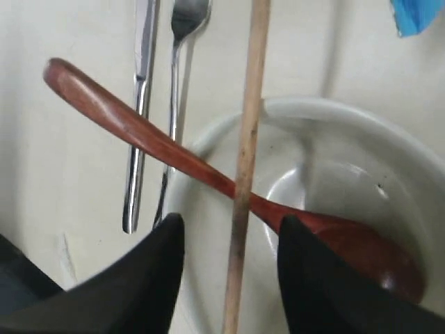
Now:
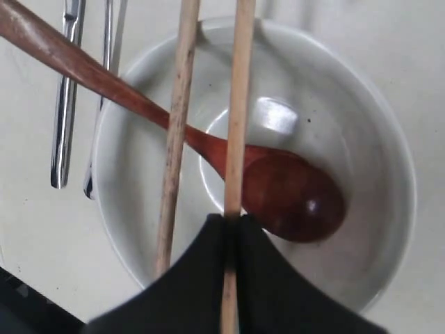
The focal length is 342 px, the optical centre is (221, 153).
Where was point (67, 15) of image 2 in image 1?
[138, 76]
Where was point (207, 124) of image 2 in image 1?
[269, 183]
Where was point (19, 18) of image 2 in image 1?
[98, 102]
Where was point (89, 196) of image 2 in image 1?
hidden
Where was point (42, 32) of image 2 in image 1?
[119, 113]
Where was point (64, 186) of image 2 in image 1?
[134, 231]
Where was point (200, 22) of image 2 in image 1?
[263, 100]
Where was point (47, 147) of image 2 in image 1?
[119, 194]
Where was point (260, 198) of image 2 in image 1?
hidden
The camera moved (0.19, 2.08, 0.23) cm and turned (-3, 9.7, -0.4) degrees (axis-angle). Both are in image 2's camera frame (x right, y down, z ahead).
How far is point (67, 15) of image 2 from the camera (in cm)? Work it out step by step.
Match in image 1: (138, 76)
Lens distortion: small
Without the rotation = (138, 76) rotated by (3, -9.7, 0.4) degrees = (72, 51)
Parallax in y = 51 - 15 = 36 px
Pixels from centre = 51 - 153 = -102 px
Depth = (focal length * move down - pixels from centre * move ahead) / parallax = (342 * 2.08 - (-102) * 0.23) / 36 = (711.36 - (-23.46)) / 36 = 734.82 / 36 = 20.4 cm
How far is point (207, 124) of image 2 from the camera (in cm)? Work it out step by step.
Match in image 1: (269, 183)
Lens distortion: small
Without the rotation = (269, 183) rotated by (3, -9.7, 0.4) degrees = (211, 165)
Parallax in y = 165 - 124 = 41 px
Pixels from centre = 165 - 153 = 12 px
Depth = (focal length * move down - pixels from centre * move ahead) / parallax = (342 * 2.08 - 12 * 0.23) / 41 = (711.36 - 2.76) / 41 = 708.6 / 41 = 17.3 cm
